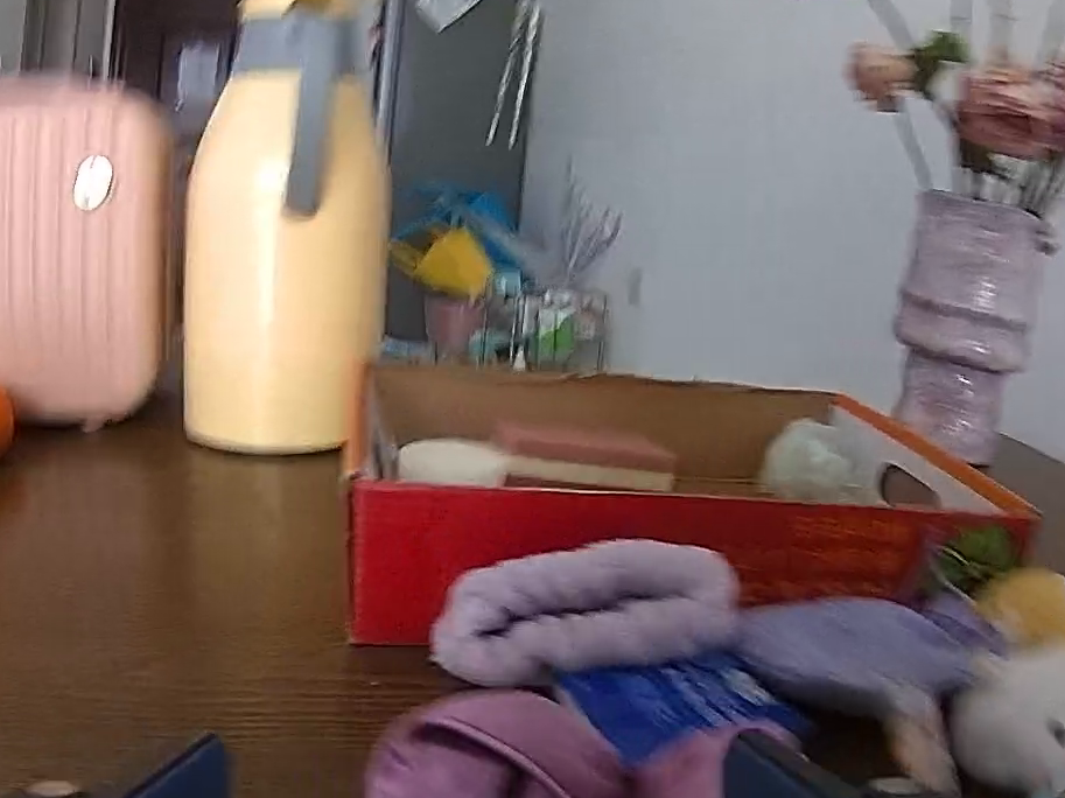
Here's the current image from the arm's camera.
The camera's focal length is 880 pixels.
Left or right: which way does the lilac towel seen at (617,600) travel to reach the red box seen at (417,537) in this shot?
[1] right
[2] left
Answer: 2
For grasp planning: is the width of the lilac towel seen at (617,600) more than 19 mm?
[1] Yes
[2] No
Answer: 1
